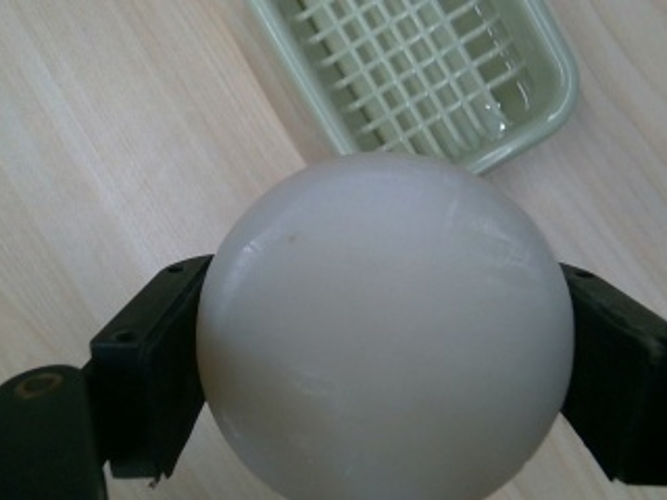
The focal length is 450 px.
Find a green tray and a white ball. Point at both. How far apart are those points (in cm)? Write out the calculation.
Green tray: at (428, 71), depth ≈ 17.4 cm
White ball: at (382, 332), depth ≈ 7.1 cm
Offset in the image plane ≈ 8.7 cm
Depth offset = 17.4 - 7.1 = 10.3 cm
Total distance = √(offset in the image plane² + depth offset²) = √(8.7² + 10.3²) = 13.5 cm
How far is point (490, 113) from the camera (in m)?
0.177
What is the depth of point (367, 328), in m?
0.071
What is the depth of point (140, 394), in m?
0.066
